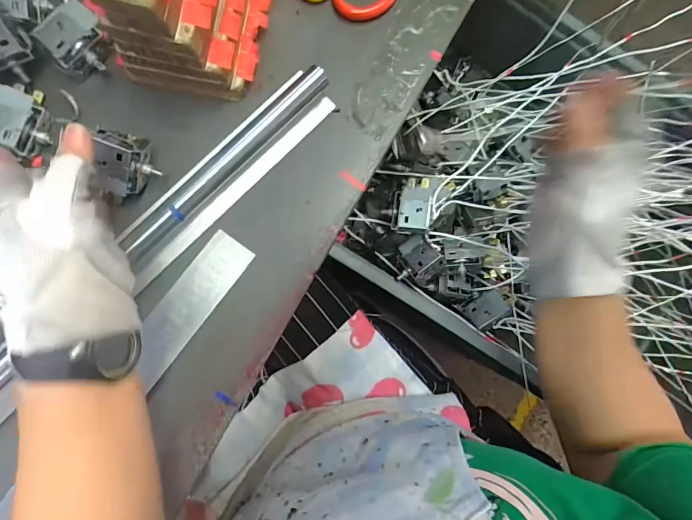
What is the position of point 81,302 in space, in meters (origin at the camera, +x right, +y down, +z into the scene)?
(-0.143, 0.023, 0.211)

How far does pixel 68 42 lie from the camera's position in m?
0.30

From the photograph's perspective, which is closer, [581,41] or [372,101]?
[372,101]

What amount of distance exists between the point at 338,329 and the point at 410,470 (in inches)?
7.81

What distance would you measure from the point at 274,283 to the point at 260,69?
184mm

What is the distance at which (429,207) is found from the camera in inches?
15.42

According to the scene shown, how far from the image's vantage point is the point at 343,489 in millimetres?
266

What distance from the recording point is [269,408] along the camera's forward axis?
0.47 meters

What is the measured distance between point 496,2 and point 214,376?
616 mm

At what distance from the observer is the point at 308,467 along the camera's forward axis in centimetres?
34.8

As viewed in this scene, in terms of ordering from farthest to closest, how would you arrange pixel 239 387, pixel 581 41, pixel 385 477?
1. pixel 581 41
2. pixel 239 387
3. pixel 385 477

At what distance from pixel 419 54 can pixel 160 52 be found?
0.705ft

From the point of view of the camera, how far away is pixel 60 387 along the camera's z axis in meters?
0.21

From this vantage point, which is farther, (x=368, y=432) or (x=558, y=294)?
(x=368, y=432)

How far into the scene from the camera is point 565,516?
0.667ft

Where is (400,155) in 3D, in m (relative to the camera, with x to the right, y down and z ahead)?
(0.059, -0.114, 0.421)

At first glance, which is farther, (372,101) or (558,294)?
(372,101)

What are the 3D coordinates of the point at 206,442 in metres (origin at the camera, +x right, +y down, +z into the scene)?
(-0.115, 0.149, 0.319)

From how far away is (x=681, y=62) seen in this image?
465 millimetres

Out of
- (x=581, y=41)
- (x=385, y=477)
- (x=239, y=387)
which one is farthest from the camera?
(x=581, y=41)

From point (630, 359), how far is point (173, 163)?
0.40 metres

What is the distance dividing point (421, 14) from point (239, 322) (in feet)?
1.04

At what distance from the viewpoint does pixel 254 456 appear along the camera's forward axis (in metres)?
0.44
